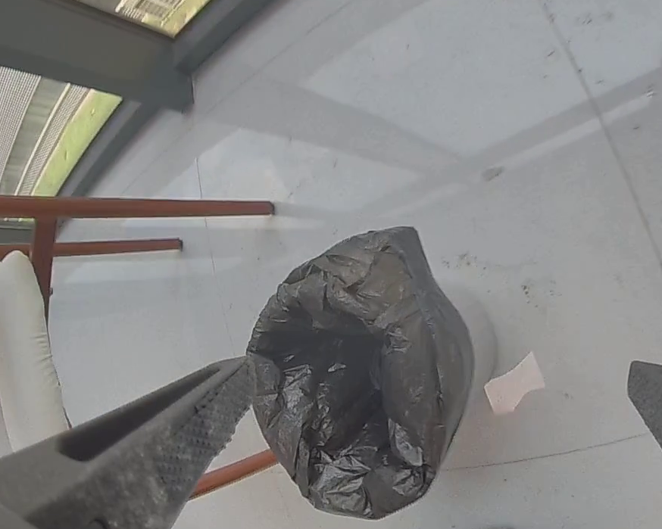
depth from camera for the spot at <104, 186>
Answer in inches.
Approx. 52.1 inches
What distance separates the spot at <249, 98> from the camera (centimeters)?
Approx. 78.7 centimeters
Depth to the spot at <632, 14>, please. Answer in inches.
Approx. 12.8 inches
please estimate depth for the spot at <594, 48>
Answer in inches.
Approx. 14.4 inches
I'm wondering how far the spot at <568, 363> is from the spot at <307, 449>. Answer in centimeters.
Approx. 32.5 centimeters
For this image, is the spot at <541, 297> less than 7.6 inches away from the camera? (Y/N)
N
